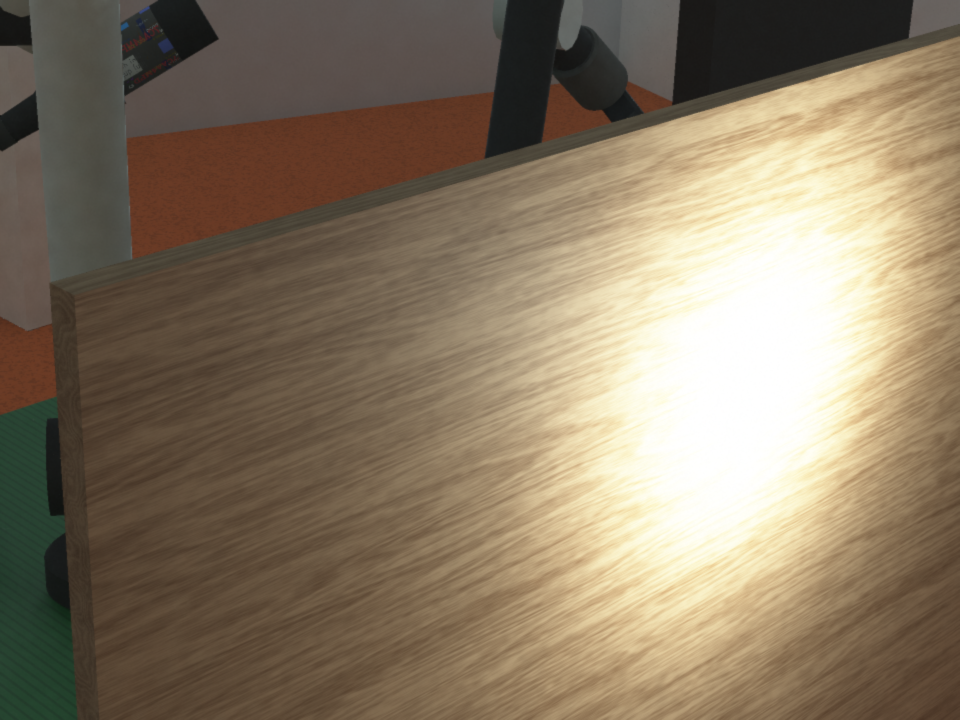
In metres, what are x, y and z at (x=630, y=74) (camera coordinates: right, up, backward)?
(0.461, 0.875, -5.831)

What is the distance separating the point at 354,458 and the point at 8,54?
2.88 meters

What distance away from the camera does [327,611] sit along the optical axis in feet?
3.46

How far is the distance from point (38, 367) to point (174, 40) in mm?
2119

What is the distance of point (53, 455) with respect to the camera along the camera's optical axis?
5.144ft

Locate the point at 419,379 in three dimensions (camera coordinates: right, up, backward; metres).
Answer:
(-0.033, -0.011, -1.051)

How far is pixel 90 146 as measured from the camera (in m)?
1.41

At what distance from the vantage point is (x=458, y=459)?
1.10 meters

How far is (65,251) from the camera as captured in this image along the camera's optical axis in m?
1.46

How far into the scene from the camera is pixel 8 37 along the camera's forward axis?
153.0cm

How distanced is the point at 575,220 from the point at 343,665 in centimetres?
28.8

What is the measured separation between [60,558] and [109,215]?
1.119 ft

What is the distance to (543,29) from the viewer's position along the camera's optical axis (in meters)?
1.66

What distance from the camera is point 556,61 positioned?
1.87m

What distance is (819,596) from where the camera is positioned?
1.47m

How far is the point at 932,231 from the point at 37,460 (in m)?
0.92

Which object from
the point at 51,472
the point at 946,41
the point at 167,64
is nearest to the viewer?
the point at 946,41

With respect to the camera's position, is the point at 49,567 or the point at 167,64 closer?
the point at 49,567

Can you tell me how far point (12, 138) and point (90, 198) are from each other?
1.301 feet

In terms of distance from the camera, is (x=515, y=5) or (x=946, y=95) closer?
(x=946, y=95)

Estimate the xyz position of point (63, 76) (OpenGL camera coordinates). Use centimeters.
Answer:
(-30.2, 20.6, -137.9)

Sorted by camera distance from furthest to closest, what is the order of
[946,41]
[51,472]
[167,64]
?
1. [167,64]
2. [51,472]
3. [946,41]
